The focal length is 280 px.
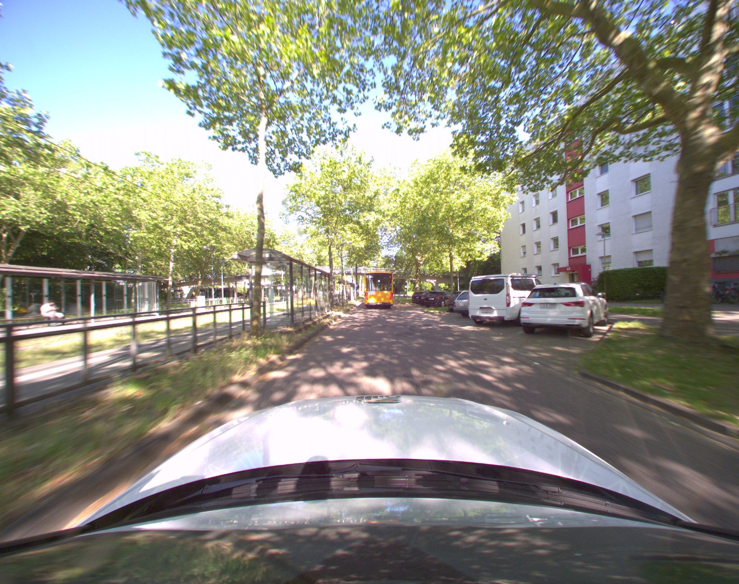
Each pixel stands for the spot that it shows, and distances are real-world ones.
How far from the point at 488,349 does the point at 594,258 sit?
2456 cm

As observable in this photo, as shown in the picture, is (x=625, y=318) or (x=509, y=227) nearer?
(x=625, y=318)

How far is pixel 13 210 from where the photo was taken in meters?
15.6

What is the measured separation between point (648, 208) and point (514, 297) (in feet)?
61.1

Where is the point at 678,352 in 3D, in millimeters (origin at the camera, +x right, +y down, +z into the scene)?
(5550, 1121, 5044)

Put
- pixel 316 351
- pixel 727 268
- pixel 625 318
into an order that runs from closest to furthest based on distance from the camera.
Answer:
pixel 316 351
pixel 625 318
pixel 727 268

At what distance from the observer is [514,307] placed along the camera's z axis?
10538 mm

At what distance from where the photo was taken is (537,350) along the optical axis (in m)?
6.79

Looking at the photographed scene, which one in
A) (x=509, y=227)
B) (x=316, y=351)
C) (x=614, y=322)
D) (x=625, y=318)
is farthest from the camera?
(x=509, y=227)

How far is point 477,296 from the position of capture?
11182 millimetres

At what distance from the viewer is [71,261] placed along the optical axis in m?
30.0

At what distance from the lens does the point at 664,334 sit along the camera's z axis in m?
5.54

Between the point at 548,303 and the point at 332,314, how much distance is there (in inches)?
464

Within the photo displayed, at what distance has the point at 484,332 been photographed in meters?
9.80

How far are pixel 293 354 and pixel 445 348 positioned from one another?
13.0ft

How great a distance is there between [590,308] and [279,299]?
134ft

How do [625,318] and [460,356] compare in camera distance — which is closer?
[460,356]

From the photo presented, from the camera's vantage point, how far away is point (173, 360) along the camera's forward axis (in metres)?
4.73

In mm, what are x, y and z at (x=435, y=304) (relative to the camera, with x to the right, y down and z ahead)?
(5267, 1250, 23917)

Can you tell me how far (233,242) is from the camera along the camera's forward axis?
34.5 m

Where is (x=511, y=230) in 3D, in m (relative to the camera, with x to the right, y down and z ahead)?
(18.26, -7.82, 36.88)

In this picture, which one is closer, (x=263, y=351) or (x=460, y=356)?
(x=263, y=351)

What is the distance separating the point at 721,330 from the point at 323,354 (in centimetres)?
1048
